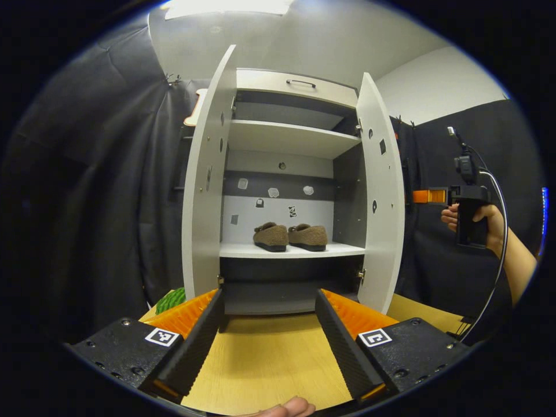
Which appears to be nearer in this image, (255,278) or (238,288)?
(238,288)

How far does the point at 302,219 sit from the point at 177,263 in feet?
2.114

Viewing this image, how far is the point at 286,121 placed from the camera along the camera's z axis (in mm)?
798

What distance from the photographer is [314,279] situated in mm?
746

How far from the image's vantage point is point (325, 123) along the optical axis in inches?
31.02

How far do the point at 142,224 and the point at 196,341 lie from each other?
2.674 ft

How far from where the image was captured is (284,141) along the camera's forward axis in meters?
0.697

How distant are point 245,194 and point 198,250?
54.7 cm

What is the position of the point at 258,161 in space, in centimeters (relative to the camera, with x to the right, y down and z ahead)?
(-8.9, -24.2, 80.6)

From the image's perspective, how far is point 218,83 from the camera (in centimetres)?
25.3

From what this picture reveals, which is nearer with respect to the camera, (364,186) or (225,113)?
(225,113)

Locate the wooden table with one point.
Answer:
[265,359]

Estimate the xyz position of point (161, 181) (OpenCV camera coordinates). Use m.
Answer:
(-0.558, -0.149, 0.754)

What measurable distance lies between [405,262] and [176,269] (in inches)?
57.38

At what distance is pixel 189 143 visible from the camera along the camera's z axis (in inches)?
31.25

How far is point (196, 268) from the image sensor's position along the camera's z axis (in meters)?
0.244

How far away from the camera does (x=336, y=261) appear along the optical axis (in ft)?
2.485
